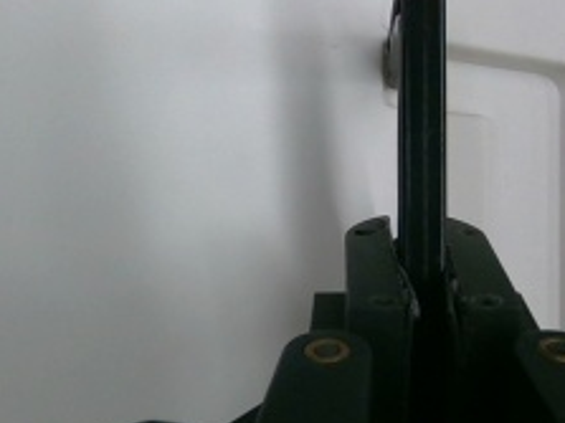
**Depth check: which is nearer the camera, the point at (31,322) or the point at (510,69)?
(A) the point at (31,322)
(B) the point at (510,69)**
A

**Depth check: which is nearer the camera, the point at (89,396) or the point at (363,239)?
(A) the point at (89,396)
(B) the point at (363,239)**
B

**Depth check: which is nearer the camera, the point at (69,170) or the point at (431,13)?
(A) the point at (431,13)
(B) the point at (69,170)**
A

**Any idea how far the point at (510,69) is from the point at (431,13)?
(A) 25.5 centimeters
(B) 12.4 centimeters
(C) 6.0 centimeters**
B

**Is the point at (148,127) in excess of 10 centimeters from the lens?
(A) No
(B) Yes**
B

